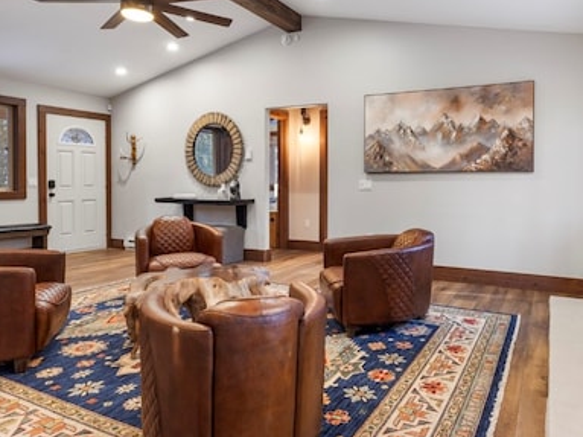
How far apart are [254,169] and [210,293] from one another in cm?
369

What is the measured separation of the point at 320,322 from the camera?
5.67ft

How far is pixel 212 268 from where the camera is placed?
3.22 meters

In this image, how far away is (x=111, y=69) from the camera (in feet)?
20.9

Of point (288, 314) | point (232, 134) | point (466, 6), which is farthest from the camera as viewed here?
point (232, 134)

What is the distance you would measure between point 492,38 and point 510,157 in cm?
127

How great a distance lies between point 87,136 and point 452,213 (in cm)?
579

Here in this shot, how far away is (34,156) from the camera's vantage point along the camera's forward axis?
21.8 feet

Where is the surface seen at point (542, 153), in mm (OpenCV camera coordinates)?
(2551, -663, 4158)

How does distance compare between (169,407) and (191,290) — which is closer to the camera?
(169,407)

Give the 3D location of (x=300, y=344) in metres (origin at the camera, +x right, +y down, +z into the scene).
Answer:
(0.04, 0.45, 1.60)

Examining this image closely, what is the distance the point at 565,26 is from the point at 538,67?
0.45m

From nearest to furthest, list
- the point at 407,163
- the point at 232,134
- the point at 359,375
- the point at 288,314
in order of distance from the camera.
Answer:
the point at 288,314, the point at 359,375, the point at 407,163, the point at 232,134

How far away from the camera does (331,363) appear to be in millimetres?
2754

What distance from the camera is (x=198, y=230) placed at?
15.8ft

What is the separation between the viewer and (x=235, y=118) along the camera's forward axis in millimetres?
6220

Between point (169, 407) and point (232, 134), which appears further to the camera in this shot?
point (232, 134)

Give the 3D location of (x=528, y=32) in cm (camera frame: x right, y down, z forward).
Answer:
(241, -189, 410)

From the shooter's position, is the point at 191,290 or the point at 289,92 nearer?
the point at 191,290

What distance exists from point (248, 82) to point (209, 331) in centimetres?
512

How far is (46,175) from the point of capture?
22.3 feet

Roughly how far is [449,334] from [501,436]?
122 cm

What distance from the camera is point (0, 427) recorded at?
2.22 m
